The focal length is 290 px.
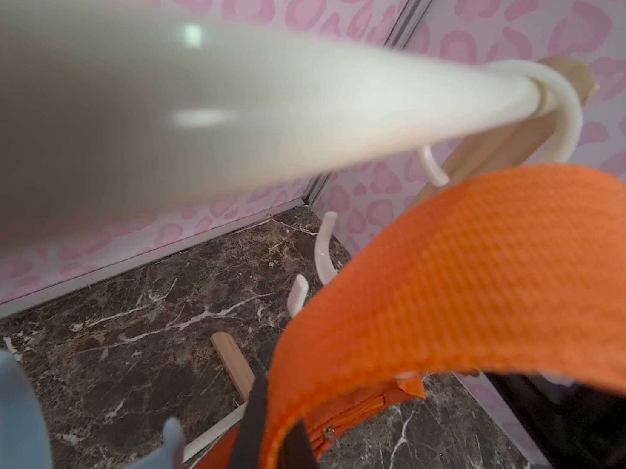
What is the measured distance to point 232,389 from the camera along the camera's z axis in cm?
42.3

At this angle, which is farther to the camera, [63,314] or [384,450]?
[384,450]

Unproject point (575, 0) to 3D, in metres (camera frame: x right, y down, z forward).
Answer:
(0.356, -0.304, 0.446)

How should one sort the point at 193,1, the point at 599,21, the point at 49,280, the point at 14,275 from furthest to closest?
the point at 599,21
the point at 49,280
the point at 14,275
the point at 193,1

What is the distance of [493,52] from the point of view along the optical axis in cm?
51.2

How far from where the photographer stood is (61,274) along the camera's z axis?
0.39 m

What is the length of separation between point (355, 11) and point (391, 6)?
9.4 cm

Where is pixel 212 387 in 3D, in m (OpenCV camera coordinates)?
(-0.151, 0.213, 0.413)

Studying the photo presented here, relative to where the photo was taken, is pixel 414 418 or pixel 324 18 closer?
pixel 324 18

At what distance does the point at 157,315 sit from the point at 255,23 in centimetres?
42.2

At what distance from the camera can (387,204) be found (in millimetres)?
708

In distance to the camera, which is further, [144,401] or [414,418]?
[414,418]

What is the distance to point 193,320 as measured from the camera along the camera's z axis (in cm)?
45.5

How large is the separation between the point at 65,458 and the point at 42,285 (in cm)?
22.8

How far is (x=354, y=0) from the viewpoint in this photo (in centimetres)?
44.2

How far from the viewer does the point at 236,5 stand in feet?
1.04

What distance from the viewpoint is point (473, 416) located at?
2.009ft

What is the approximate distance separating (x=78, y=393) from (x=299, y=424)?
42.2cm

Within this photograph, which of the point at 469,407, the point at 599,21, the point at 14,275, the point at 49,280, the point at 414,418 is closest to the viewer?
the point at 14,275

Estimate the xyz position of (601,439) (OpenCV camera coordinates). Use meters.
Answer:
(0.109, 0.073, 0.129)

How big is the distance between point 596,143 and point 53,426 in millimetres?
812

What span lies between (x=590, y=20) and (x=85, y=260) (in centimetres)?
80.2

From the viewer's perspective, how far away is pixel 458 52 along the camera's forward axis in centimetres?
53.7
